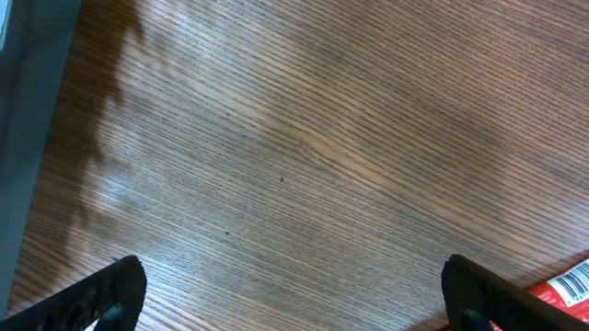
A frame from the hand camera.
**Question:** sideways and vertical correction to aim the gripper at the barcode? Tell me briefly.
**Answer:** Correction is 14.6 centimeters to the right and 5.3 centimeters down.

**Question:** Report the depth value at the barcode. Tell me briefly.
**Answer:** About 15.7 centimeters.

